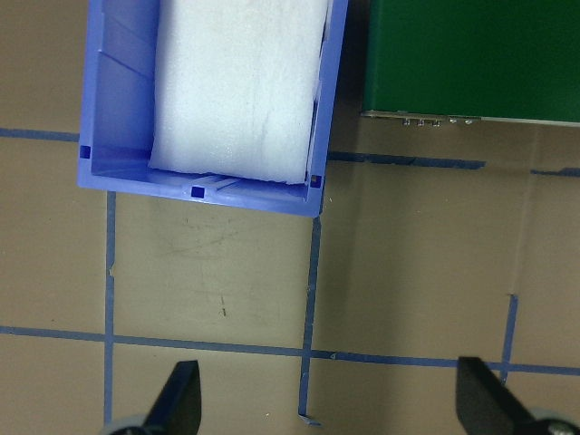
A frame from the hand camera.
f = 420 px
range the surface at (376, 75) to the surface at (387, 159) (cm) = 11
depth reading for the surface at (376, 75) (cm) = 40
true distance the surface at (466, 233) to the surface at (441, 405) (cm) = 22
